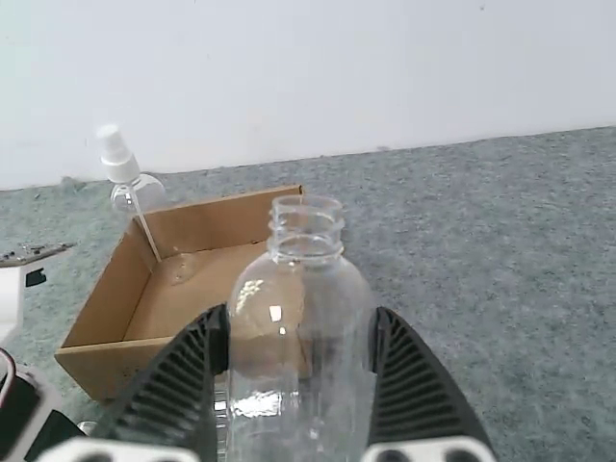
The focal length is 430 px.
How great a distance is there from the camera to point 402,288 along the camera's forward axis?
0.33 meters

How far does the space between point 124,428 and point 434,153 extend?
0.44 m

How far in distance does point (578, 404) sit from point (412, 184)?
248 millimetres

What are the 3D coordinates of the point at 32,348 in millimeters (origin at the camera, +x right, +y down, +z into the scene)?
(-233, 96, 355)

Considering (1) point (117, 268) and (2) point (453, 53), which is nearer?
(1) point (117, 268)

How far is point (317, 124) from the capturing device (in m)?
0.49

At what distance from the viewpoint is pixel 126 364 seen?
26.7 cm

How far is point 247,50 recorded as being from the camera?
45.2 centimetres

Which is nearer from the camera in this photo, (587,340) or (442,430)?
(442,430)

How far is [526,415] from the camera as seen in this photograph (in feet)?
0.79

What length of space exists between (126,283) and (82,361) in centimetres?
9.9

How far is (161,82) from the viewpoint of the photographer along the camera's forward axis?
0.49 m

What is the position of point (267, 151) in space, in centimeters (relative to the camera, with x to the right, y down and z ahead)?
(-6.1, -9.7, 52.5)

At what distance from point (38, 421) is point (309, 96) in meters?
0.38

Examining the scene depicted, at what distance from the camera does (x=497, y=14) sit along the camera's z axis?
1.315 feet

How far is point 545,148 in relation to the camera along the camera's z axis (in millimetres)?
438

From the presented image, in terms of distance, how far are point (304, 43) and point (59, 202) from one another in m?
0.37

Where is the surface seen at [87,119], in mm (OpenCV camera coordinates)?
(-281, -137, 532)

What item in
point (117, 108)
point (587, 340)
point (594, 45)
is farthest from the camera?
point (117, 108)

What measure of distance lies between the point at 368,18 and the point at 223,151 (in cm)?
22.7

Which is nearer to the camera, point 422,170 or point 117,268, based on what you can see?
point 117,268

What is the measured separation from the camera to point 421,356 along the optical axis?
104mm

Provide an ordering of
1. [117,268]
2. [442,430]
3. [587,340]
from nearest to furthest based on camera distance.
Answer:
[442,430], [587,340], [117,268]
